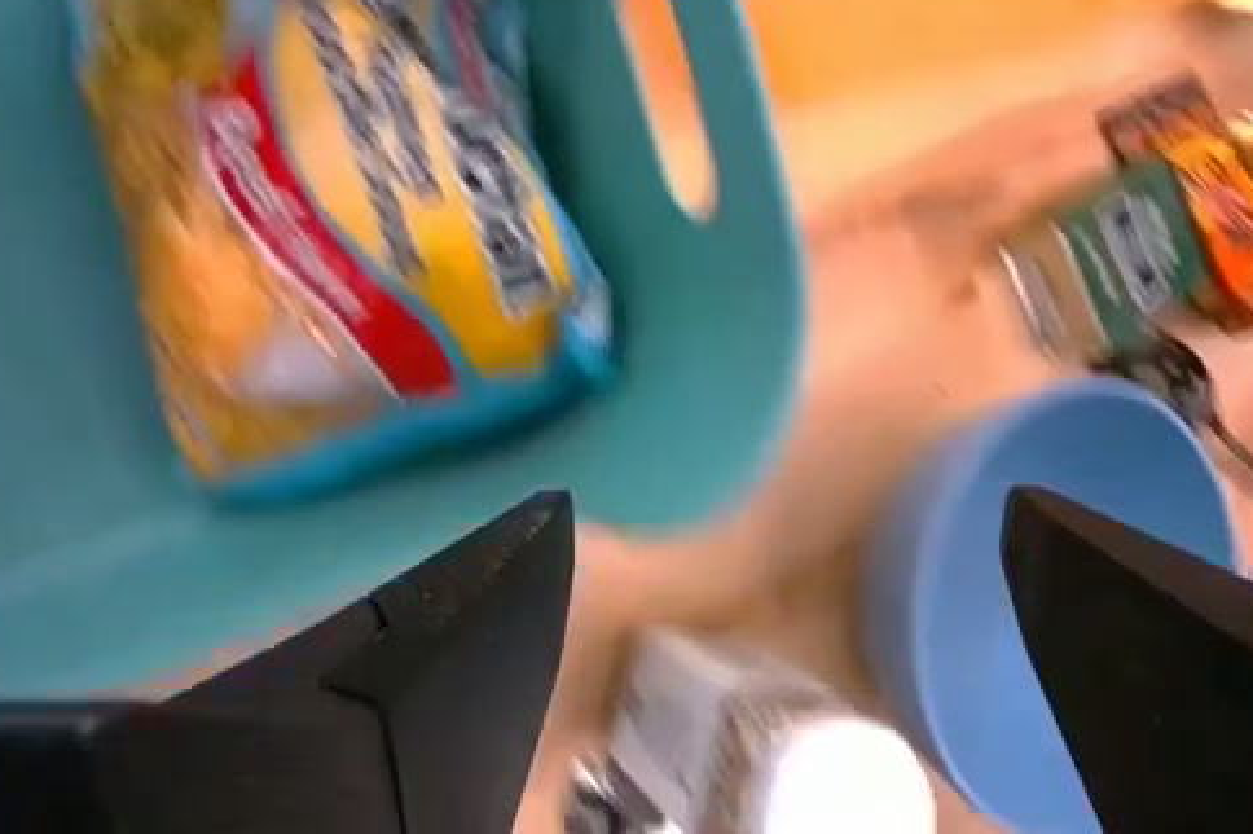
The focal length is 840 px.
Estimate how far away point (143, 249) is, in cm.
19.4
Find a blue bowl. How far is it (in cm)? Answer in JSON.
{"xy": [1086, 441], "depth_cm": 30.7}
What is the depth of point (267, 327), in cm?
19.5
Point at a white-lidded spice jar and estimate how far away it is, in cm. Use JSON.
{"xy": [746, 752], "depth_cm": 19.7}
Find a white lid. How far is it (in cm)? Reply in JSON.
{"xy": [840, 783], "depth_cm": 18.6}
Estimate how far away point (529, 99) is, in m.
0.239
